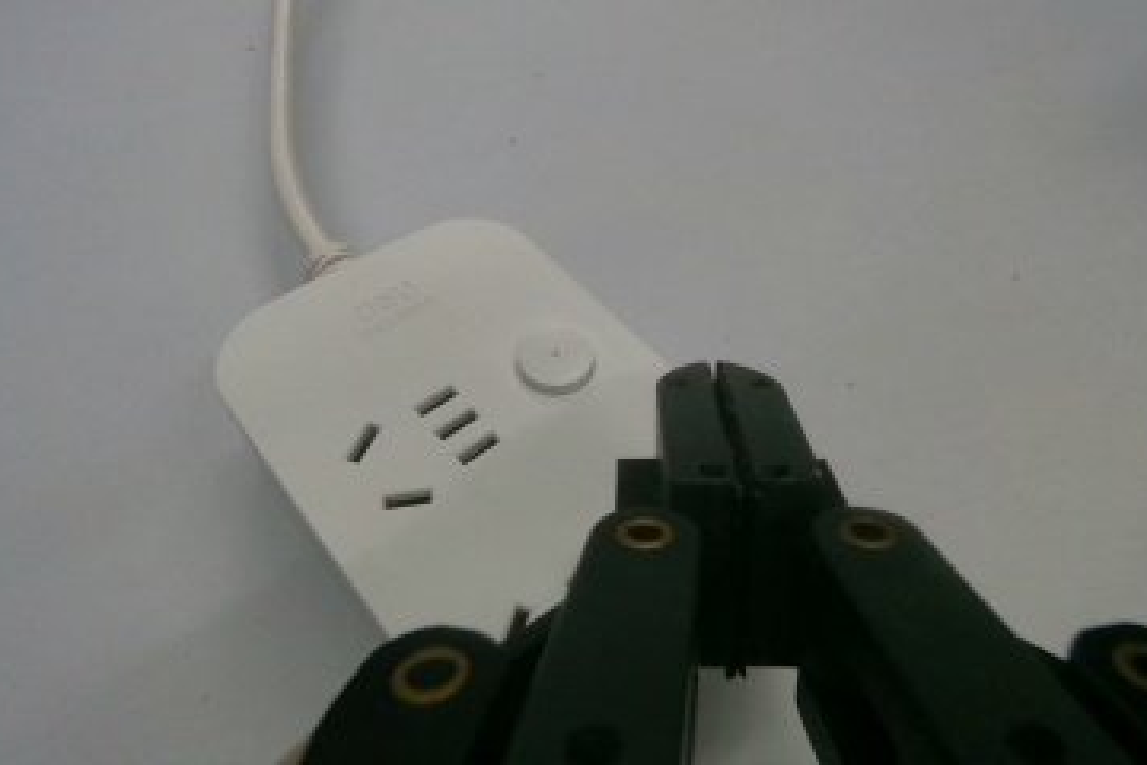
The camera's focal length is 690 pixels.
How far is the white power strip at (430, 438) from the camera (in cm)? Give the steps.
Real size ~ 6.5 cm
Endpoints: (309, 524), (607, 315)
Size in the image = sqrt((607 - 309)**2 + (524 - 315)**2) = 364 px
Distance = focal length * real size / size in the image = 690 * 6.5 / 364 = 12.3 cm
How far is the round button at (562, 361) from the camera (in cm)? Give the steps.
Real size ~ 1.4 cm
Endpoints: (517, 361), (594, 361)
Size in the image = 594 - 517 = 77 px
Distance = focal length * real size / size in the image = 690 * 1.4 / 77 = 12.5 cm
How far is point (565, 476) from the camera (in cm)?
11.8
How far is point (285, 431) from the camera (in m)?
0.117
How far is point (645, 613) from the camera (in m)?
0.061
